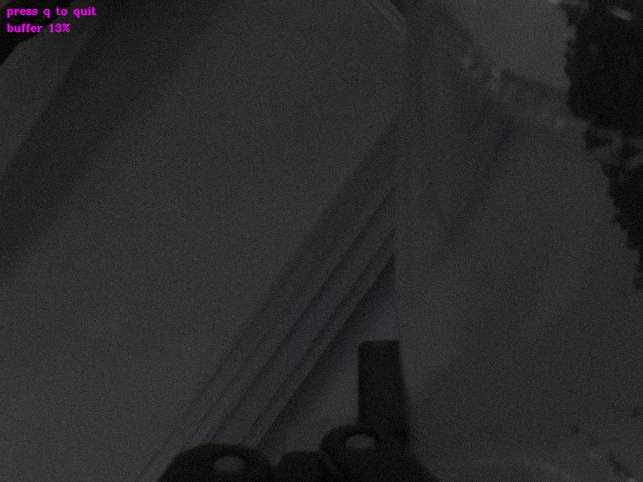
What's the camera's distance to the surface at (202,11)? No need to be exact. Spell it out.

one hundred seventy-six centimetres

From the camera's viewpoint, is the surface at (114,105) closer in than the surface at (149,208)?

no

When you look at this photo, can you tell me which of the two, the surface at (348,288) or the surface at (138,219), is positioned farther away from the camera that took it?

the surface at (138,219)

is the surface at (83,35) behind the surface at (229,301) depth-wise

yes

